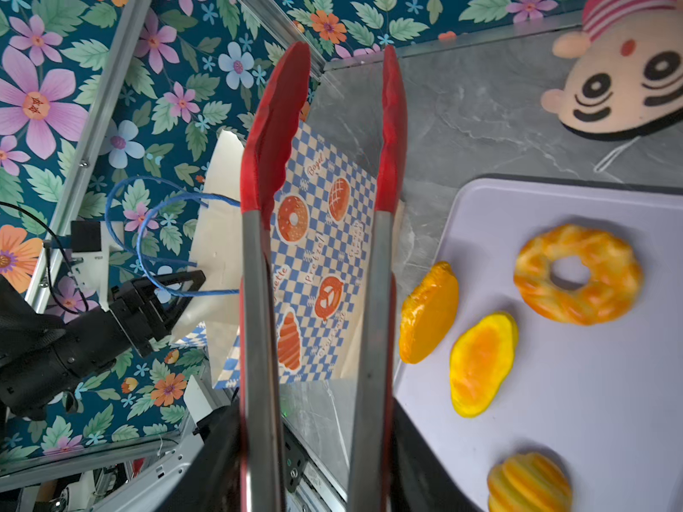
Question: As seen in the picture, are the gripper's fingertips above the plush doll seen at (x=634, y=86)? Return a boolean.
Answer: False.

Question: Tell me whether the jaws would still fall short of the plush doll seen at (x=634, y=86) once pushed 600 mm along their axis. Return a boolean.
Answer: false

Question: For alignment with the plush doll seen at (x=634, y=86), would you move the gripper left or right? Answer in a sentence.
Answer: Horizontally, the plush doll seen at (x=634, y=86) is offset from the gripper to the right.

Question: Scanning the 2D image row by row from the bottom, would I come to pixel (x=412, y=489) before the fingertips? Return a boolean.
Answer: True.

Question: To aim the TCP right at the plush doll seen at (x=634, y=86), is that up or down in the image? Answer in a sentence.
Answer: For pointing at the plush doll seen at (x=634, y=86), the required shift in the wrist image is up.

